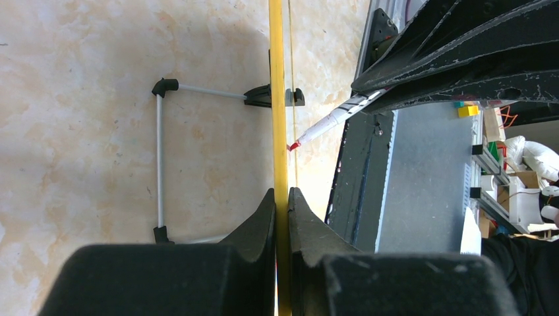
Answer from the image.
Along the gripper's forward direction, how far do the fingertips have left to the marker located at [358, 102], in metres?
0.062 m.
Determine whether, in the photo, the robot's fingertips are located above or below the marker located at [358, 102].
Below.
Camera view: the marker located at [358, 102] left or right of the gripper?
Right.
